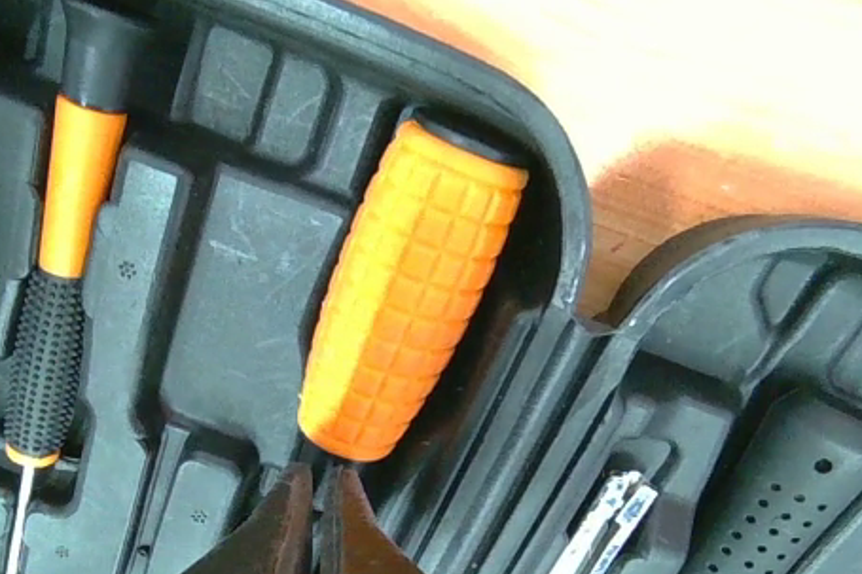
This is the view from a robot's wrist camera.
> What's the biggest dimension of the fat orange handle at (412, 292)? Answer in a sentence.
Based on the photo, the length of the fat orange handle at (412, 292) is estimated at 6.1 cm.
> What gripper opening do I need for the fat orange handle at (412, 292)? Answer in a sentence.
A gripper closing on the fat orange handle at (412, 292) needs an opening of about 2.5 cm.
